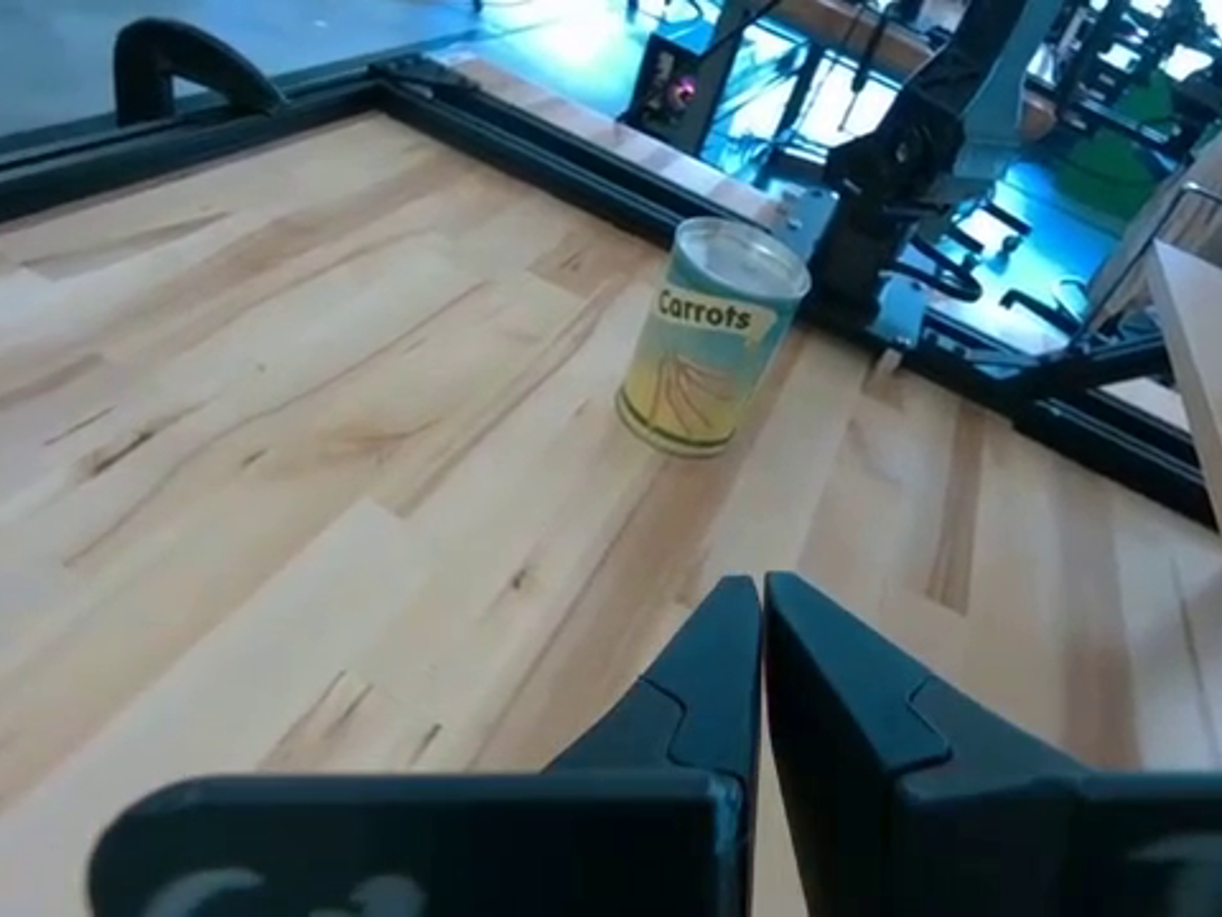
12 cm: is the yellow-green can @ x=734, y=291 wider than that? no
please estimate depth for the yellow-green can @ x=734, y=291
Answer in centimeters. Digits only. 36.7
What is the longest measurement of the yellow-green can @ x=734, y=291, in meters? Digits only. 0.116
